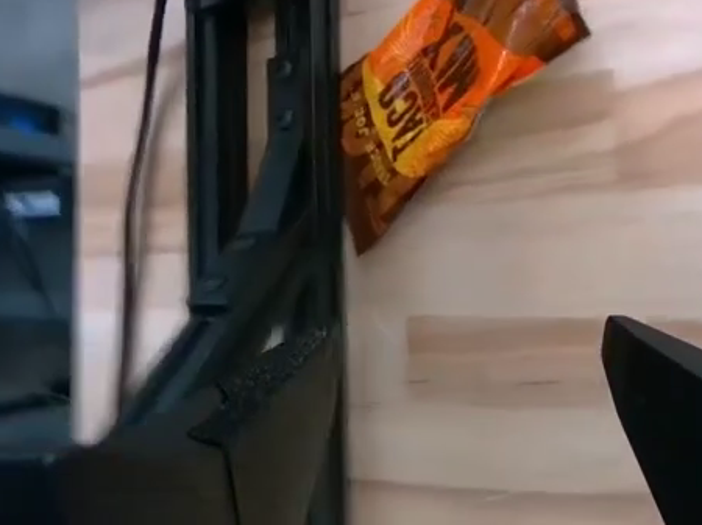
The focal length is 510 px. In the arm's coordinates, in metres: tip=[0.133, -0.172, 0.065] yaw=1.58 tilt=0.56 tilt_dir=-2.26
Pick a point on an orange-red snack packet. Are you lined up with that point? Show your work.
Orange-red snack packet: at (495, 21)
Where the gripper would land: (553, 301)
Error right in the picture ≈ -0.011 m
Error up in the picture ≈ 0.092 m
Picture right, in the arm's axes = (cos(yaw), sin(yaw)) = (cos(1.58), sin(1.58)) = (-0.009, 1.000)
Picture up, in the arm's axes = (-sin(yaw), cos(yaw)) = (-1.000, -0.009)
Move = error right × picture right + error up × picture up = -0.011 × (-0.009, 1.000) + 0.092 × (-1.000, -0.009) = (-0.092, -0.012) m
Target = tip + move = (0.133, -0.172) + (-0.092, -0.012) = (0.041, -0.184) m
Distance to move = √((-0.092)² + (-0.012)²) = 0.093 m
Lined up (within 0.02 m)? 0.093 ≥ 0.02, so no
